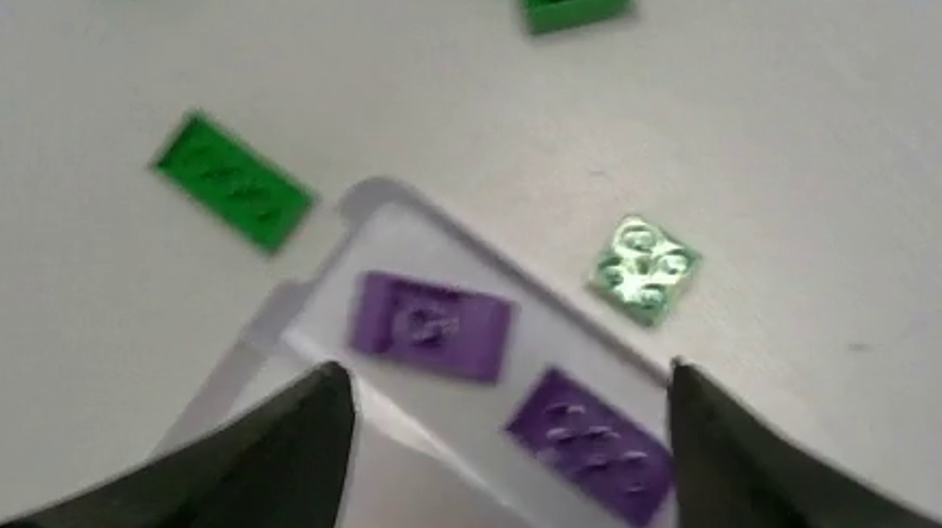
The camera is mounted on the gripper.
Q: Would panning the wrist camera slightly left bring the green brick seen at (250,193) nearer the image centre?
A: yes
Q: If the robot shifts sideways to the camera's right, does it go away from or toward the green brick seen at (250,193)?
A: away from
